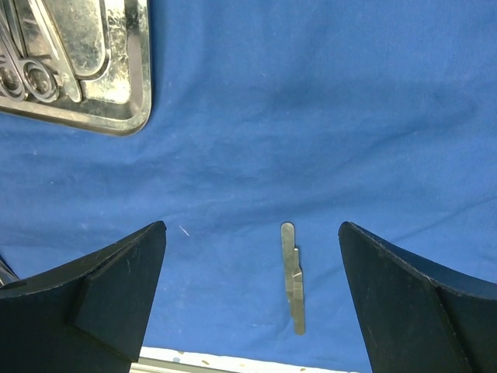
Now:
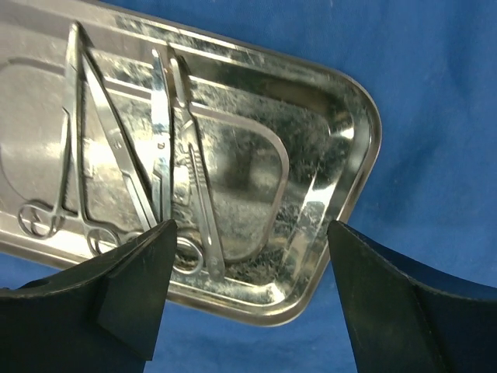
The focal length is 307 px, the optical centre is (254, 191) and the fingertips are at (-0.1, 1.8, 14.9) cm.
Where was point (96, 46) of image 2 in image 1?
out of view
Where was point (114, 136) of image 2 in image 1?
out of view
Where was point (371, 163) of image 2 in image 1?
out of view
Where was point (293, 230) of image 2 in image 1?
[126, 33]
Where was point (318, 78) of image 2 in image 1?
out of view
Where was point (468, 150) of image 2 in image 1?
out of view
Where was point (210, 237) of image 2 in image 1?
[56, 52]
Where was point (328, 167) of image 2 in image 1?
out of view
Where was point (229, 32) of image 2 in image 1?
out of view
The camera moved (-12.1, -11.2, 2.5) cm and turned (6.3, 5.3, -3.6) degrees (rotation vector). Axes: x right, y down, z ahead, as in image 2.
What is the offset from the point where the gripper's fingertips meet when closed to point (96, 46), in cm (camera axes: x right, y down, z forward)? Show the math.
Match in image 1: out of view, so can't triangulate
Estimated depth ≈ 14.9 cm
Right of the camera ≈ -7.8 cm
Down from the camera ≈ -7.2 cm
From the fingertips = (right, down, depth) − fingertips = (-7.8, -7.2, 14.9) − (-0.1, 1.8, 14.9) = (-7.7, -9.0, 0.0) cm
Between the fingers? no
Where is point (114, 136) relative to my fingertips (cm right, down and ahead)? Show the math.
Match in image 1: out of view, so can't triangulate
Estimated depth ≈ 16.7 cm
Right of the camera = (x − centre x) × depth / focal length = (114 − 254) × 16.7 / 307 = -7.6 cm
Down from the camera = (y − centre y) × depth / focal length = (136 − 191) × 16.7 / 307 = -3.0 cm
From the fingertips = (right, down, depth) − fingertips = (-7.6, -3.0, 16.7) − (-0.1, 1.8, 14.9) = (-7.5, -4.8, 1.8) cm
Between the fingers? no
